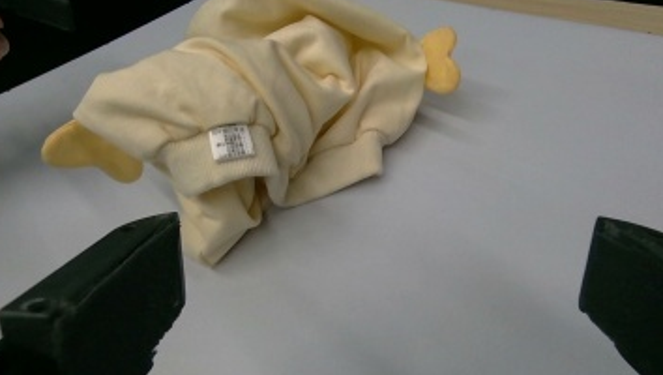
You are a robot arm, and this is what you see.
[INFO] d_depth(the point at (313, 40), the point at (450, 351)): 7.8 centimetres
[INFO] the point at (145, 345) distance from viewpoint: 7.4 centimetres
[INFO] closest to lens, the point at (62, 165) or the point at (152, 23): the point at (62, 165)
[INFO] line length the point at (62, 165) to the point at (435, 25): 33.4 centimetres
[INFO] foreground pick, the point at (115, 134) vs the point at (435, 25): the point at (115, 134)
[INFO] direct distance the point at (115, 134)–the point at (450, 351): 19.1 centimetres
[INFO] estimated 3D distance, the point at (145, 345) to the point at (313, 40): 22.5 centimetres
